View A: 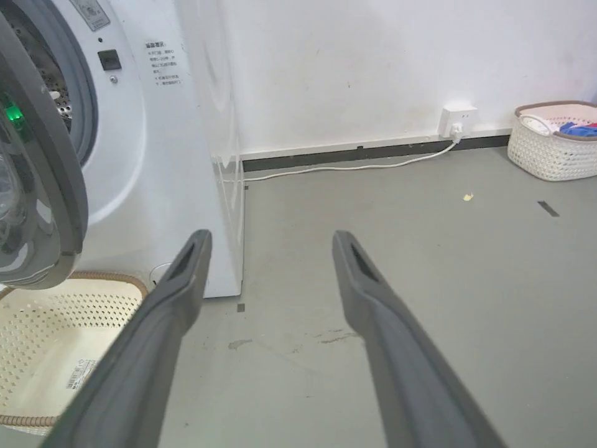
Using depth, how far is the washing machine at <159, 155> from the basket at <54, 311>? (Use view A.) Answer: 425 mm
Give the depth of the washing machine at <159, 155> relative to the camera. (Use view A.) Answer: 401 mm
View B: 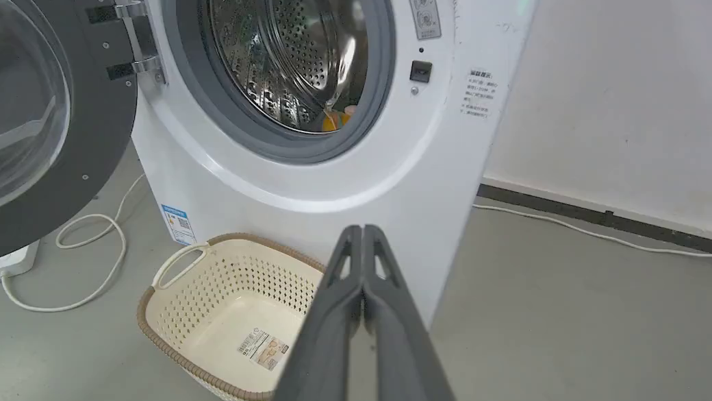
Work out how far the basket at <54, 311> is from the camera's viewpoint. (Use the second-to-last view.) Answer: 549 mm
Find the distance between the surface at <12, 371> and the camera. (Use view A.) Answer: 479 mm
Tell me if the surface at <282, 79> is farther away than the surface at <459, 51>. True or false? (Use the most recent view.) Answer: true
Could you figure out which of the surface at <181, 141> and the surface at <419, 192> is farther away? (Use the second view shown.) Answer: the surface at <181, 141>
